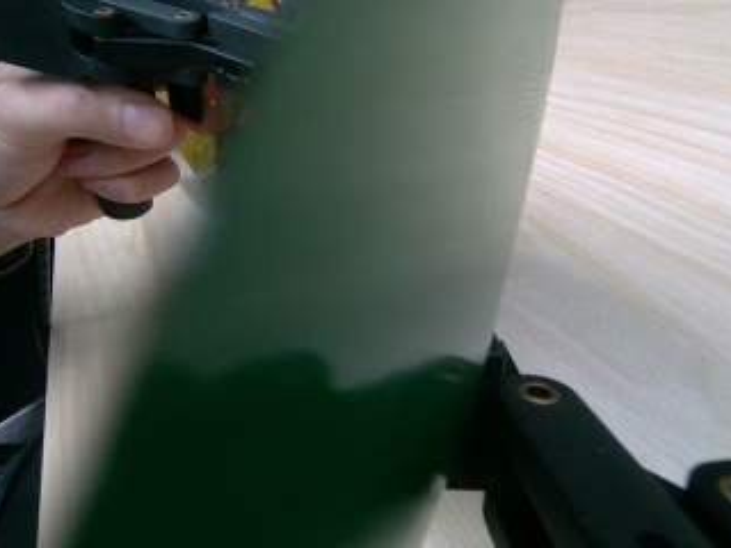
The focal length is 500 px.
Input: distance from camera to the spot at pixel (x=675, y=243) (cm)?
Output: I'd say 20.9 cm.
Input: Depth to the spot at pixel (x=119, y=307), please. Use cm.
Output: That's 33.0 cm.
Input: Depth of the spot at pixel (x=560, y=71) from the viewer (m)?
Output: I'd say 0.350 m.
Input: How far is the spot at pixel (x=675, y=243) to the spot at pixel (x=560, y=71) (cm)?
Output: Approximately 19.2 cm.
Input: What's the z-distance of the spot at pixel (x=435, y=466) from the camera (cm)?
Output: Close to 7.4 cm.
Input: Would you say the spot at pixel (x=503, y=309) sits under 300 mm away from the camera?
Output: Yes.
